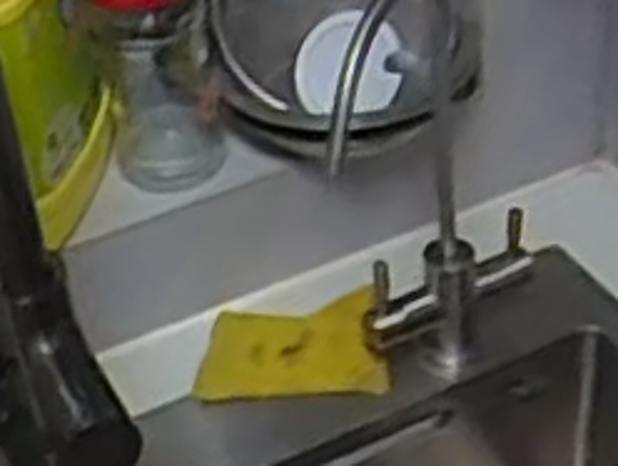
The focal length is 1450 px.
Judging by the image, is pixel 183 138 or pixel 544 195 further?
pixel 544 195

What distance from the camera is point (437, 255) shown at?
2.714 ft

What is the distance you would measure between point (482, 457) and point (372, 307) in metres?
0.152

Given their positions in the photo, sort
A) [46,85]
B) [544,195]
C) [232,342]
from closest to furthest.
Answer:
[46,85] → [232,342] → [544,195]

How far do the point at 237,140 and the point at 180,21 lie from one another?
97 mm

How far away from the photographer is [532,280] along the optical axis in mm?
899

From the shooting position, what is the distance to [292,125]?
0.819 m

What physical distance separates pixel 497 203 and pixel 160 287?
0.238 metres

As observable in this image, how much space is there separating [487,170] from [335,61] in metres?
0.160

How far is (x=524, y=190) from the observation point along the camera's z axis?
0.984m

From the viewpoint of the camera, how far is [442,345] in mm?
847

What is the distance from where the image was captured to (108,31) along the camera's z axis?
0.802m

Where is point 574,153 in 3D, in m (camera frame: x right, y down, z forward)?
(0.180, -0.054, 0.988)

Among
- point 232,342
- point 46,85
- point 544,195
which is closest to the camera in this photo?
point 46,85

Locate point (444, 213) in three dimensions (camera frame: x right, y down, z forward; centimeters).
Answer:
(9.0, -1.3, 96.3)

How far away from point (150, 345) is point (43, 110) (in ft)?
0.534

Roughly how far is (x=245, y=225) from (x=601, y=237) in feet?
0.783

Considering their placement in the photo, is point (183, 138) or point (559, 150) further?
point (559, 150)

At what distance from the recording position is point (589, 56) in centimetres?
94.9

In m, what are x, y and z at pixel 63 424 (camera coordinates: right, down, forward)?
(-0.111, 0.087, 0.658)

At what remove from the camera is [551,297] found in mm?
891
